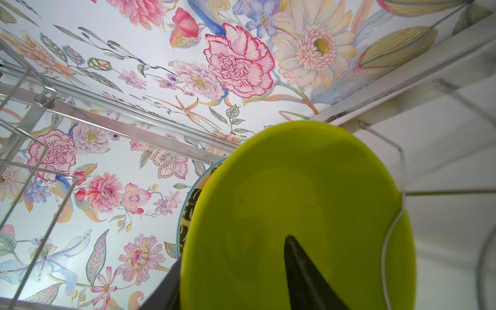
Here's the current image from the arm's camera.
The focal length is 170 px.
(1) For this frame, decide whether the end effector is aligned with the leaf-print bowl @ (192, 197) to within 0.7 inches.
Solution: No.
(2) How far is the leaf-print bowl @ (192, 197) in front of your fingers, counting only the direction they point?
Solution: The approach depth from the fingertips to the leaf-print bowl @ (192, 197) is about 5.0 centimetres.
